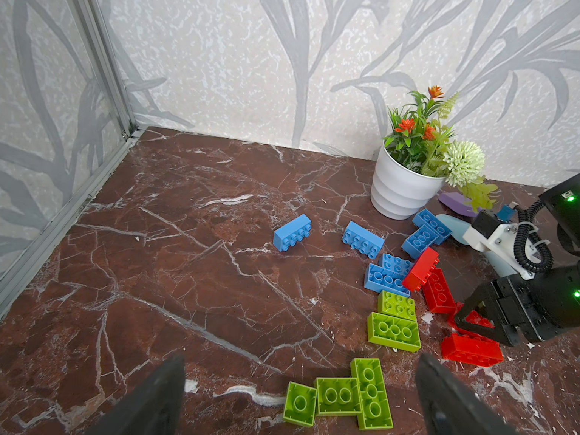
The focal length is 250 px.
Would you be wrong to say the flower pot at pixel (402, 189) is in neither the centre nor the right of the picture?
Answer: yes
Suppose a toy car drives from the flower pot at pixel (402, 189) straight to the photo's left side. Does it have to cross the middle of the photo?
Answer: yes
